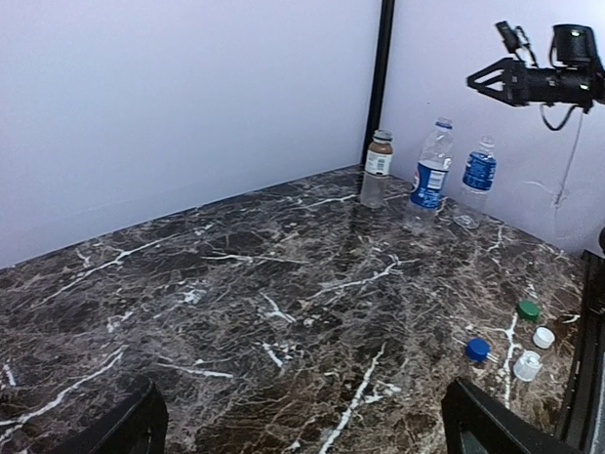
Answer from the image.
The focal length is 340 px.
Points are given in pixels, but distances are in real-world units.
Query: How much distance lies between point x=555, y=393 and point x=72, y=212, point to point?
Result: 79.3 cm
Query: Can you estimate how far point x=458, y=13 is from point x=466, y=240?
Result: 62.3 cm
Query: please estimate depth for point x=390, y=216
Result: 70.0 cm
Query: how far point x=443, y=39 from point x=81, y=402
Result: 107.3 cm
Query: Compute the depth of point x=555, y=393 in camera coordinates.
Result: 29.8 cm
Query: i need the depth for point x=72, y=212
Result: 50.3 cm
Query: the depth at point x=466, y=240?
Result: 63.4 cm
